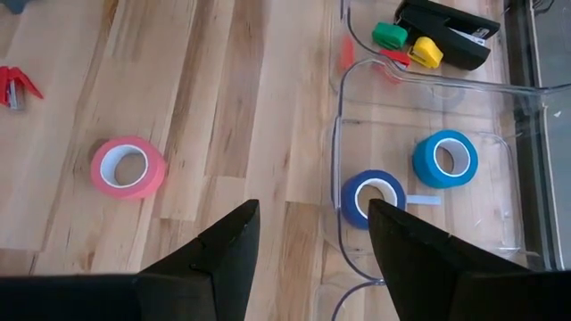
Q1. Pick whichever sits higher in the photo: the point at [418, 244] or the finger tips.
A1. The finger tips are higher in the photo.

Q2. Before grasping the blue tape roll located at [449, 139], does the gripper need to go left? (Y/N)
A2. N.

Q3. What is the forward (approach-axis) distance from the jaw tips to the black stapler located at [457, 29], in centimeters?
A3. 29.6 centimeters in the pointing direction.

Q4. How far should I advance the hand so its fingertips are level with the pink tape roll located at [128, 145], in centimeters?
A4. Still 17.0 centimeters.

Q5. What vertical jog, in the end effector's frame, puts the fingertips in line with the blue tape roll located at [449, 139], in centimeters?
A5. The gripper should go 3.3 centimeters down.

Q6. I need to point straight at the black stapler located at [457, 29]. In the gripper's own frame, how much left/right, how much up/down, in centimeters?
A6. In the tool frame, pointing the fingers straight at the black stapler located at [457, 29] calls for a shift of 19.7 centimeters to the right and 8.3 centimeters up.

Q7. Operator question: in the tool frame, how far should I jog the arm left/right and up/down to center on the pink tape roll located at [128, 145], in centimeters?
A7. You'd move 16.8 centimeters to the left and 2.9 centimeters down.

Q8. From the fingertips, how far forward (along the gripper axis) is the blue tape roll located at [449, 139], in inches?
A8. About 8.1 inches, forward only.

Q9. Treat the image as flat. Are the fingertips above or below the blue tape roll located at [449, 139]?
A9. The fingertips appear below the blue tape roll located at [449, 139] in the image.

